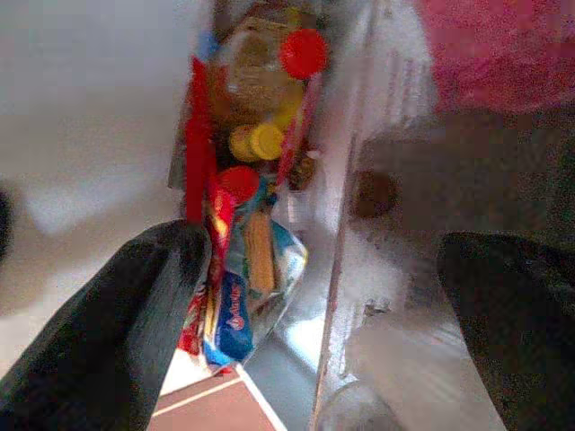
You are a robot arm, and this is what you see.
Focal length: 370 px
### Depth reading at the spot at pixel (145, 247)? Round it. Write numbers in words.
seven centimetres

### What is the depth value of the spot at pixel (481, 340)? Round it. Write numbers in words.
eight centimetres

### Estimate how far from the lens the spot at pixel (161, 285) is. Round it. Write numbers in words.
seven centimetres

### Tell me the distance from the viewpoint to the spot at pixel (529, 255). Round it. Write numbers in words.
eight centimetres

